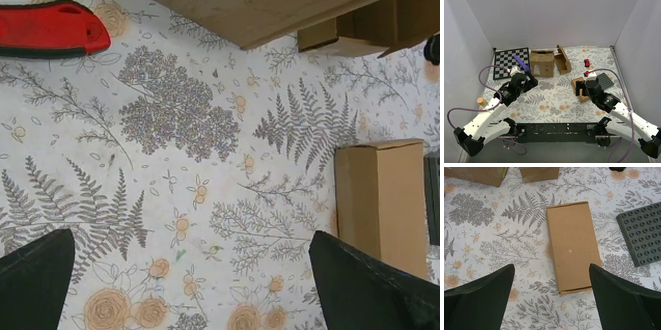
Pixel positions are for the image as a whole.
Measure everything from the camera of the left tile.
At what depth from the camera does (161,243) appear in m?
0.355

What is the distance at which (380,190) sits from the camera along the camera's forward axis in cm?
43.7

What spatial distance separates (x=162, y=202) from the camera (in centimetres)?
35.6

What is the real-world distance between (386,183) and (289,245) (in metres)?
0.123

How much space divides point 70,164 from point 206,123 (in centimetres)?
13.1

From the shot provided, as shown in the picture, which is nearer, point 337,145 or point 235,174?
point 235,174

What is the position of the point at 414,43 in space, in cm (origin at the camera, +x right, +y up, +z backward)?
(17.2, 10.8, -37.7)

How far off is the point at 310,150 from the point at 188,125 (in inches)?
6.10

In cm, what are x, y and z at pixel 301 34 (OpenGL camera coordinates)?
(8.4, 13.5, -43.9)

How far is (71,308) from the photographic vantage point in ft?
1.017

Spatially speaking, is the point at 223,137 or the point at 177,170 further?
the point at 223,137

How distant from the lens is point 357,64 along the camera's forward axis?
49.6 centimetres

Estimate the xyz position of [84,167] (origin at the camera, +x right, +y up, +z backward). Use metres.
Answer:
(-0.108, -0.002, -0.318)

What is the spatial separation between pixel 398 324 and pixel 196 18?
328 mm

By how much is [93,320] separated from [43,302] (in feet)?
0.750

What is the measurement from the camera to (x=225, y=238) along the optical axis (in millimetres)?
392

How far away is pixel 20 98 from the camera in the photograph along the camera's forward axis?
29.2 centimetres

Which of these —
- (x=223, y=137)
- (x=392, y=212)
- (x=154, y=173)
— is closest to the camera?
(x=154, y=173)

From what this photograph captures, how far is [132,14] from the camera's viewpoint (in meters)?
0.342

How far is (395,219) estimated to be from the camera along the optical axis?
454mm

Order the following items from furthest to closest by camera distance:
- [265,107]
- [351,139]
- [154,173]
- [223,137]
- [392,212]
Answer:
1. [351,139]
2. [392,212]
3. [265,107]
4. [223,137]
5. [154,173]

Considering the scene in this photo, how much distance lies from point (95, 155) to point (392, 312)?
0.274 metres

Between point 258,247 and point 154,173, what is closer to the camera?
point 154,173
